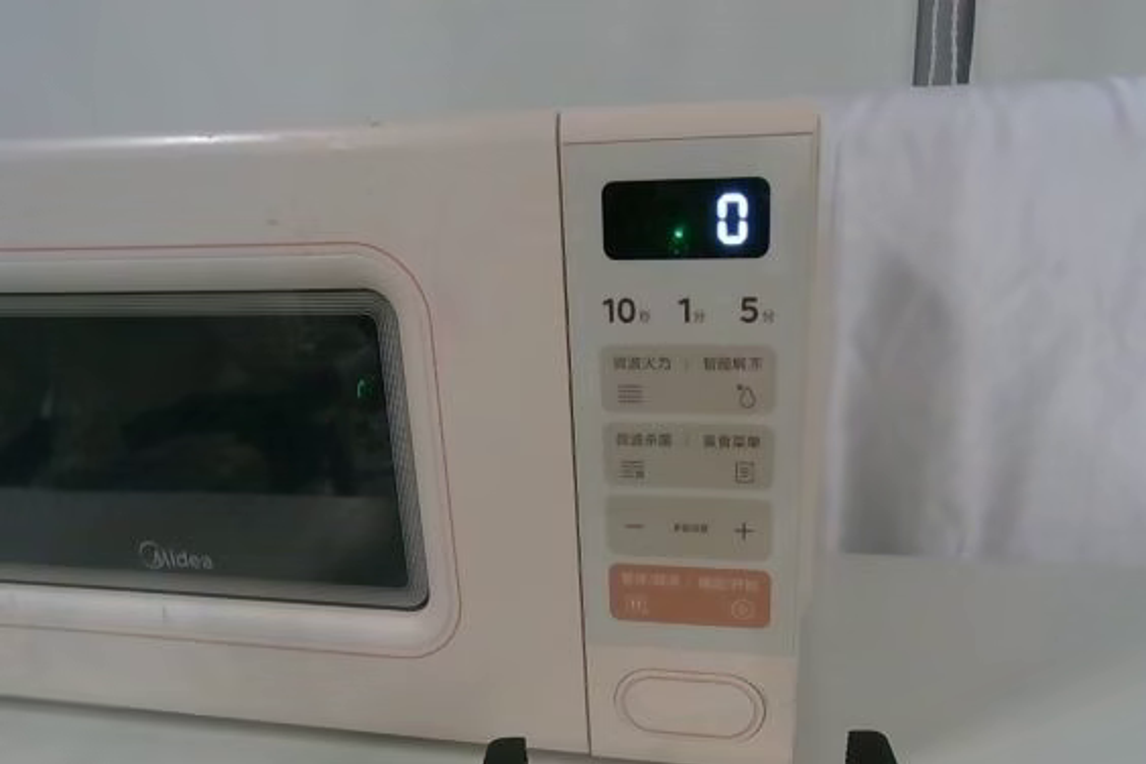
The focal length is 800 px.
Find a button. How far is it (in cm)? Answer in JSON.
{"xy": [665, 702], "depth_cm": 30.8}
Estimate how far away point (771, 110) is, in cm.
24.4
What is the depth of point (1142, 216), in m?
0.539
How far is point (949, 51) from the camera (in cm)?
73.1
